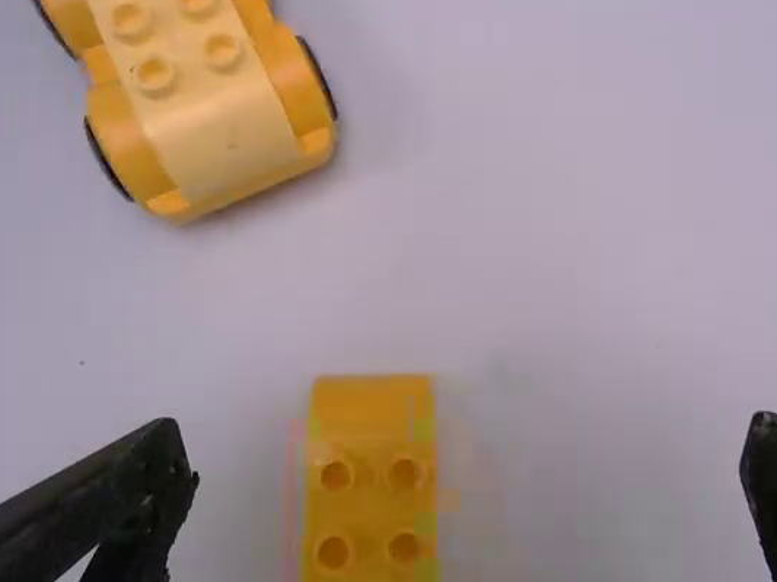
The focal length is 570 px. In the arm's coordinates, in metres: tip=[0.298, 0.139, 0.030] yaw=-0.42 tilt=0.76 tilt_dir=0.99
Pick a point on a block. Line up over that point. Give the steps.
Block: pixel (369, 474)
Spot straight below the gripper: (440, 437)
Gap right in the image: about -0.017 m
Gap up in the image: about -0.008 m
Image right, in the arm's axes = (cos(yaw), sin(yaw)) = (cos(-0.42), sin(-0.42)) = (0.913, -0.408)
Image up, in the arm's axes = (-sin(yaw), cos(yaw)) = (0.408, 0.913)
Move = gap right * image right + gap up * image up = -0.017 * (0.913, -0.408) + (-0.008) * (0.408, 0.913) = (-0.019, 0.000) m
New position = tip + move = (0.298, 0.139) + (-0.019, 0.000) = (0.279, 0.139) m
Length of the move = sqrt((-0.019)^2 + 0.000^2) = 0.019 m
Already lined up (within 0.02 m)? 0.019 < 0.02, so yes
